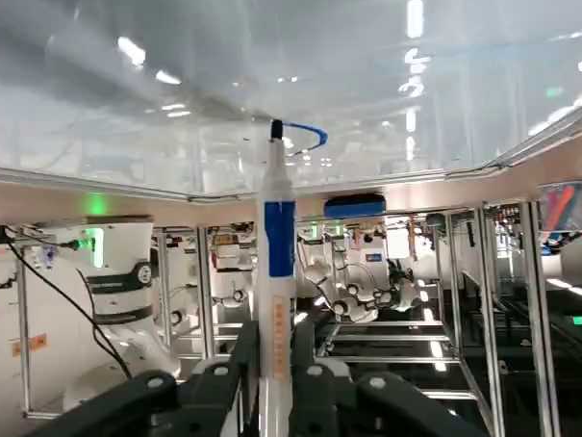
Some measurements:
- From where the camera is, is the marker @ x=275, y=270 the more distant one compared to the spot at pixel x=254, y=133? Return a boolean.
- False
- How far into the scene is the spot at pixel x=348, y=398, counting from the camera?
- About 102mm.
- How much distance separates the camera from the spot at pixel x=107, y=98?
- Estimated at 115mm.
- Who's farther from the camera here, the spot at pixel x=132, y=244 or the spot at pixel x=304, y=90?
- The spot at pixel x=132, y=244, it's more distant.
- distance camera the spot at pixel x=122, y=352
- Somewhere near 758mm.
